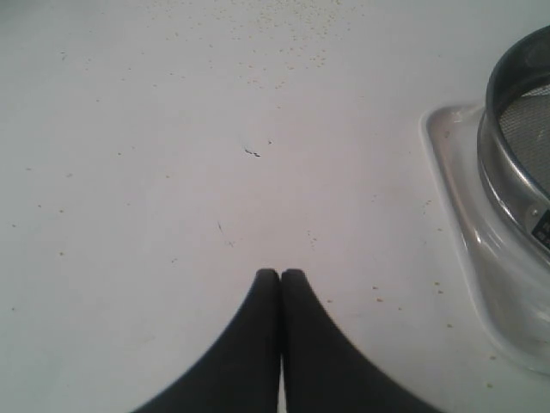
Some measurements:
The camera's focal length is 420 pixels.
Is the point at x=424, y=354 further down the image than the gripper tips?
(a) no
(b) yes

b

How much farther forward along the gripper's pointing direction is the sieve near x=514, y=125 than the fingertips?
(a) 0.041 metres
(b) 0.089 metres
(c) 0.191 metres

c

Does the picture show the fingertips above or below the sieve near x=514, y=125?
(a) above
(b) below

b

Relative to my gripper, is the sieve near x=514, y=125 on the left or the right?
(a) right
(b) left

a

